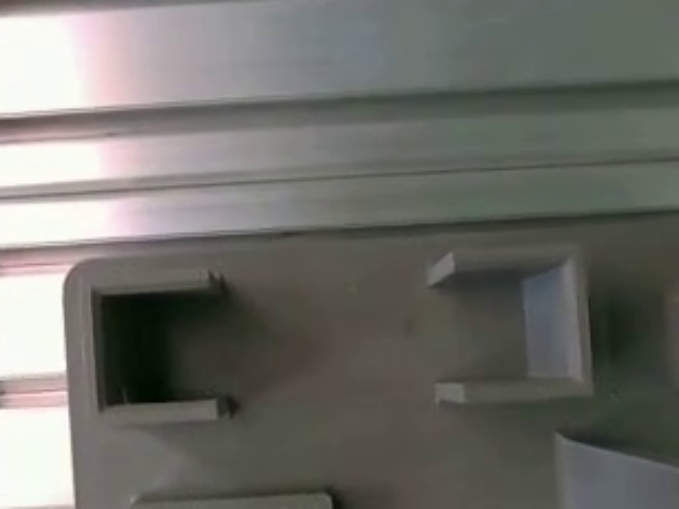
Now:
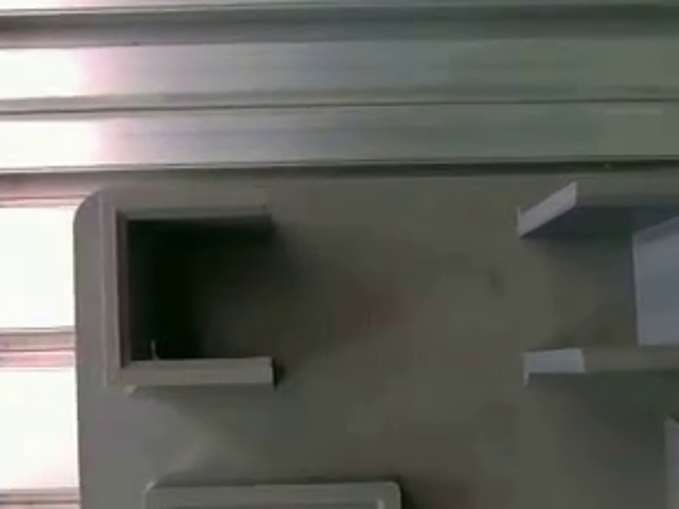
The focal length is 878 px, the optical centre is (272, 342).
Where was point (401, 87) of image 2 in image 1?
[329, 165]
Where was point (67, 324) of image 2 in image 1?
[61, 371]
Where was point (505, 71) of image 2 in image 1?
[416, 148]
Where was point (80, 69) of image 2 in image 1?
[65, 159]
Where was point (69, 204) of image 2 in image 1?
[61, 271]
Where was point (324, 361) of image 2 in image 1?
[270, 395]
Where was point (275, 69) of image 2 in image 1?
[225, 154]
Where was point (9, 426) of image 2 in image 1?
[17, 455]
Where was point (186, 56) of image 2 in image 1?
[151, 146]
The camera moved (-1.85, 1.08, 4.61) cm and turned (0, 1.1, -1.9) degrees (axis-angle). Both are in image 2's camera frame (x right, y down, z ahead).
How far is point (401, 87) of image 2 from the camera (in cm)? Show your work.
In image 1: (329, 165)
Lens distortion: small
Without the rotation = (329, 165) rotated by (0, -1.1, 1.9) degrees = (318, 167)
Parallax in x = 318 - 401 = -83 px
Pixels from centre = 318 - 272 = 46 px
Depth = (focal length * move right - pixels from centre * move ahead) / parallax = (878 * (-1.85) - 46 * 4.61) / (-83) = (-1624.3 - 212.06) / (-83) = -1836.36 / (-83) = 22.1 cm
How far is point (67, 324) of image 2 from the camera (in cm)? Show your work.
In image 1: (61, 371)
Lens distortion: small
Without the rotation = (61, 371) rotated by (0, -1.1, 1.9) degrees = (42, 364)
Parallax in y = 364 - 324 = 40 px
Pixels from centre = 364 - 342 = 22 px
Depth = (focal length * move down - pixels from centre * move ahead) / parallax = (878 * 1.08 - 22 * 4.61) / 40 = (948.24 - 101.42) / 40 = 846.82 / 40 = 21.2 cm
